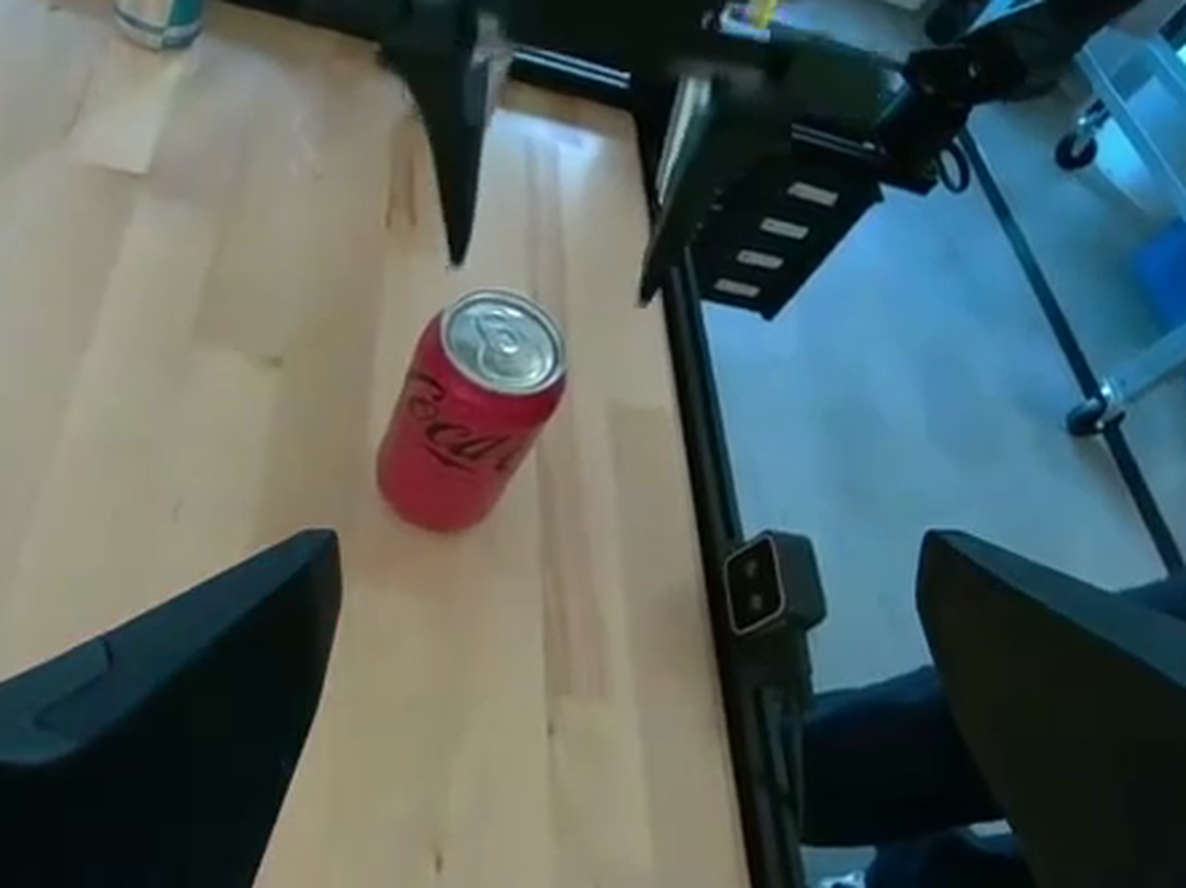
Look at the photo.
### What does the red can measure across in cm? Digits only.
6.1

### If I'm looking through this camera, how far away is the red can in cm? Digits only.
34.4

